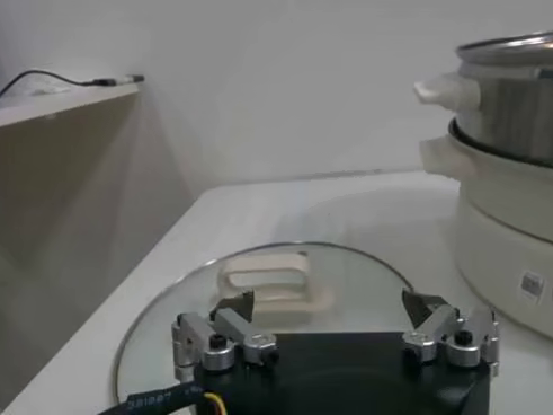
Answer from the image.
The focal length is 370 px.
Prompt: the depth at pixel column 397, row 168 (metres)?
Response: Pixel column 397, row 168 sits about 0.669m away.

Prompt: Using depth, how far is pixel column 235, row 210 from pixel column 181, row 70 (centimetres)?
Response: My estimate is 26.9cm.

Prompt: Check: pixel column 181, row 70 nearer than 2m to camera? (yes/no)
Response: yes

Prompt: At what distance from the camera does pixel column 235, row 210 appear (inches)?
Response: 24.3in or so.

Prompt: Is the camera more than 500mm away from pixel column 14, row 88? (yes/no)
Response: yes

